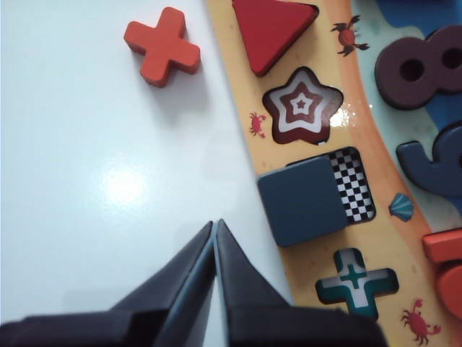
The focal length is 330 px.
| width across the dark navy square wooden cube | 3 cm |
| the dark navy square wooden cube distance from viewpoint | 14 cm |
